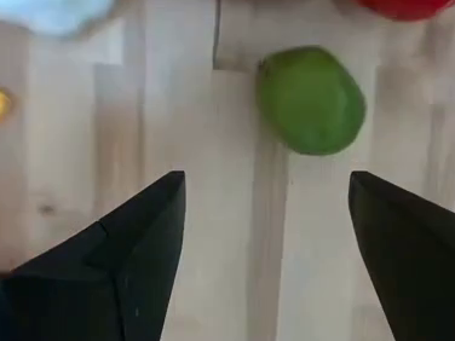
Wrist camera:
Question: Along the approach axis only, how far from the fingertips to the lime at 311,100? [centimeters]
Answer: roughly 6.2 cm

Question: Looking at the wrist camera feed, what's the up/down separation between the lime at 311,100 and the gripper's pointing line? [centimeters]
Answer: up by 0.7 cm

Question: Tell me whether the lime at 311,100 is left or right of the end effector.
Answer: right

